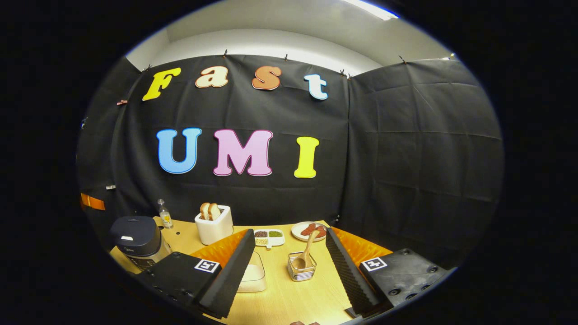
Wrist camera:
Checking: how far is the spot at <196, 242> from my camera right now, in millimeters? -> ~500 mm
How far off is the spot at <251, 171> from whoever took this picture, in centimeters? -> ~88.0 cm
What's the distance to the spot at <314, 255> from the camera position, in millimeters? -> ~497 mm
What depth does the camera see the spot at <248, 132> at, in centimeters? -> ~86.3 cm
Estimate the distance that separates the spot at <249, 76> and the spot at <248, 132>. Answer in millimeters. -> ~508 mm
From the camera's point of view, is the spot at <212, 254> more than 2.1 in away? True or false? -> True
